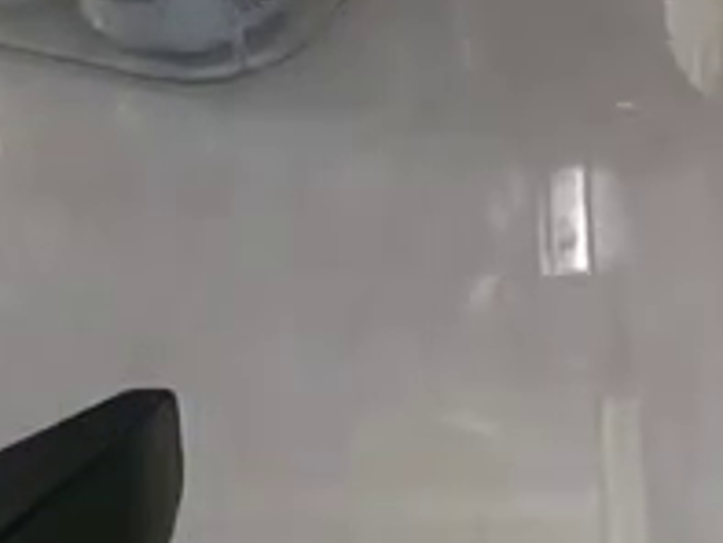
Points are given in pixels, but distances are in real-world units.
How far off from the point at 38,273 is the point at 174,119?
5.4cm

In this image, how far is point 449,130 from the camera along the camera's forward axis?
27.6 cm

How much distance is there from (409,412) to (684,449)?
50 millimetres

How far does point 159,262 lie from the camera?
25.4 centimetres

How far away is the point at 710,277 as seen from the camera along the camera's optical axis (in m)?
0.23

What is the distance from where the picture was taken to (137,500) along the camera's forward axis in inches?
3.90

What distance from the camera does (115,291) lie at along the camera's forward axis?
0.25 metres

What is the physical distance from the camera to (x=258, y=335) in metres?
0.24

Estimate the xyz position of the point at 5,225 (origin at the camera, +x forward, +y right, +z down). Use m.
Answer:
(0.268, -0.077, -0.010)

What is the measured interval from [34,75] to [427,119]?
0.10 meters

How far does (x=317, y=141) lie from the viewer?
0.28m

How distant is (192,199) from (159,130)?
0.03m

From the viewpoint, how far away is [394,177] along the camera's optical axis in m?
0.27

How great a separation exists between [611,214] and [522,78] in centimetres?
5.2

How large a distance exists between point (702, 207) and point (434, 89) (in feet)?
0.24

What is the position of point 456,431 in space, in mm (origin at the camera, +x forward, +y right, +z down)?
(215, 18, 29)

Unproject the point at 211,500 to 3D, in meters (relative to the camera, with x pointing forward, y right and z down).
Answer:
(0.210, -0.025, 0.040)

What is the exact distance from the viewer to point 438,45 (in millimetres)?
300
